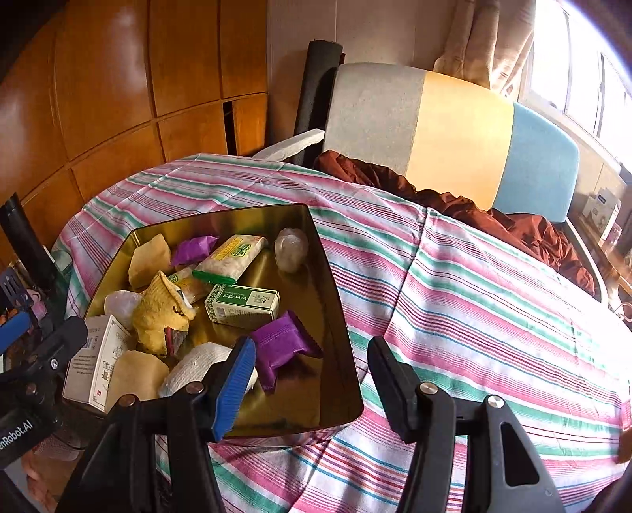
Question: Could you figure out which of the purple packet @ (283, 347) and the striped cloth @ (454, 300) is farther away?
Options: the purple packet | the striped cloth
Answer: the striped cloth

Question: Could you figure out which of the green box @ (243, 302) and the surface at (399, 465) is farther away?
Options: the surface at (399, 465) | the green box @ (243, 302)
Answer: the green box @ (243, 302)

Question: Could you figure out which of the surface at (205, 467) and the gold tin @ (340, 328) is farther away?
Options: the surface at (205, 467) | the gold tin @ (340, 328)
Answer: the gold tin @ (340, 328)

Question: Could you figure out which of the surface at (360, 229) and the surface at (458, 340) is farther away?
Options: the surface at (458, 340) | the surface at (360, 229)
Answer: the surface at (360, 229)

Question: Could you figure out which of the surface at (337, 300) and the surface at (477, 191) is farther away?
Options: the surface at (477, 191) | the surface at (337, 300)
Answer: the surface at (477, 191)

Question: I'm wondering how far the purple packet @ (283, 347) is from the gold tin @ (340, 328).
Options: 8.3 cm | 5.0 cm | 3.1 cm
Answer: 5.0 cm

Question: In the actual world, the striped cloth @ (454, 300) is how far from the green box @ (243, 302)?
Options: 11.3 cm | 54.3 cm | 24.8 cm | 5.2 cm
Answer: 24.8 cm

